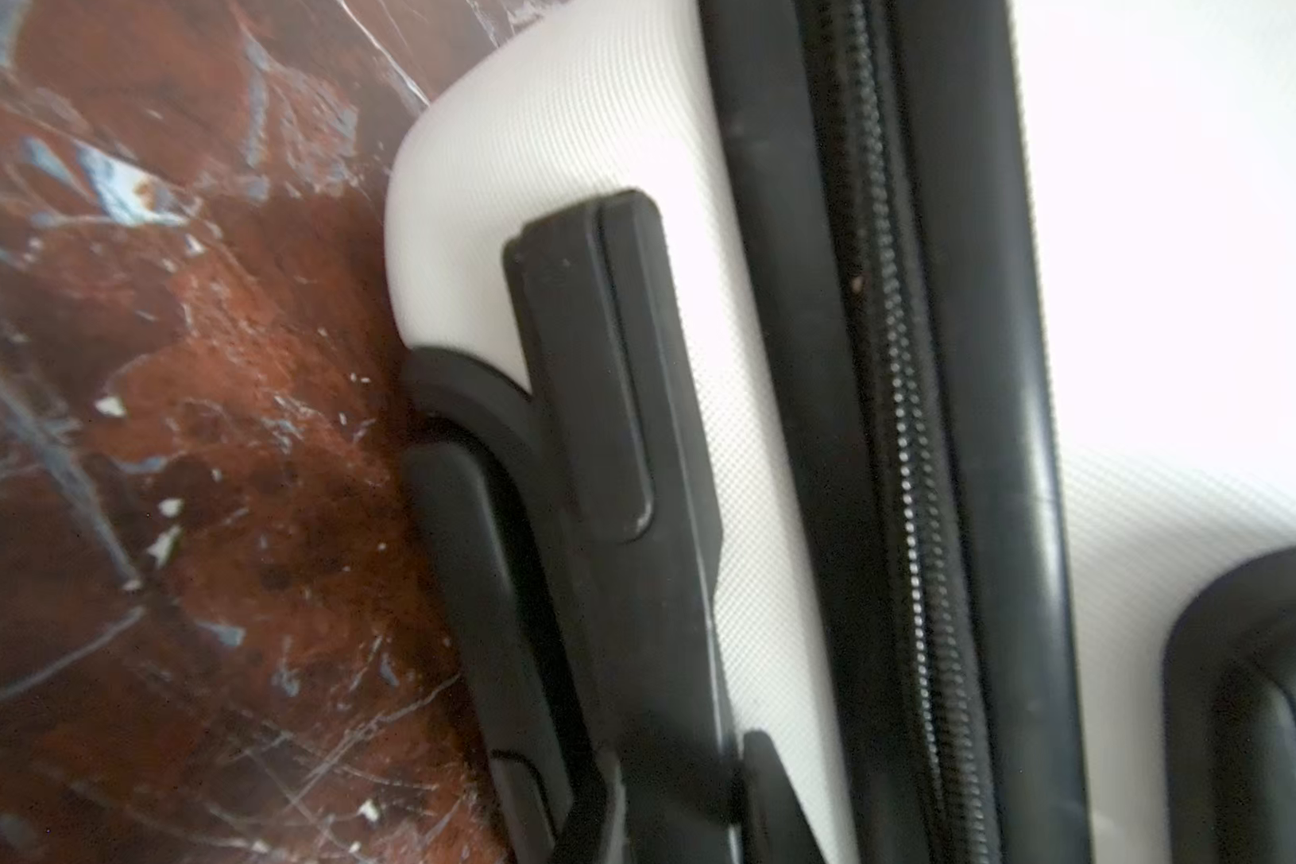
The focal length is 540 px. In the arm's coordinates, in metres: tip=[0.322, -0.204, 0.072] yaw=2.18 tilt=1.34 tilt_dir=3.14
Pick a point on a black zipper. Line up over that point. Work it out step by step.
Black zipper: pixel (849, 69)
Going straight down, the gripper lands at: (686, 769)
Gap right in the picture ~ -0.055 m (measured parallel to the ground, though from here the point appears right of the landing spot)
Gap up in the picture ~ 0.073 m
Picture right, in the arm's axes = (cos(yaw), sin(yaw)) = (cos(2.18), sin(2.18)) = (-0.572, 0.820)
Picture up, in the arm's axes = (-sin(yaw), cos(yaw)) = (-0.820, -0.572)
Move = gap right * picture right + gap up * picture up = -0.055 * (-0.572, 0.820) + 0.073 * (-0.820, -0.572) = (-0.028, -0.087) m
Goal = tip + move = (0.322, -0.204) + (-0.028, -0.087) = (0.294, -0.291) m
Distance to move = sqrt((-0.028)**2 + (-0.087)**2) = 0.091 m
Lined up before the move (within 0.02 m)? 0.091 >= 0.02, so no
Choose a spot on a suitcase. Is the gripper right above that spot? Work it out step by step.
Suitcase: pixel (759, 360)
Going straight down, the gripper lands at: (686, 769)
Gap right in the picture ~ -0.034 m (measured parallel to the ground, though from here the point appears right of the landing spot)
Gap up in the picture ~ 0.052 m
Picture right, in the arm's axes = (cos(yaw), sin(yaw)) = (cos(2.18), sin(2.18)) = (-0.572, 0.820)
Picture up, in the arm's axes = (-sin(yaw), cos(yaw)) = (-0.820, -0.572)
Move = gap right * picture right + gap up * picture up = -0.034 * (-0.572, 0.820) + 0.052 * (-0.820, -0.572) = (-0.023, -0.058) m
Goal = tip + move = (0.322, -0.204) + (-0.023, -0.058) = (0.299, -0.262) m
Distance to move = sqrt((-0.023)**2 + (-0.058)**2) = 0.062 m
Lined up (within 0.02 m)? 0.062 >= 0.02, so no
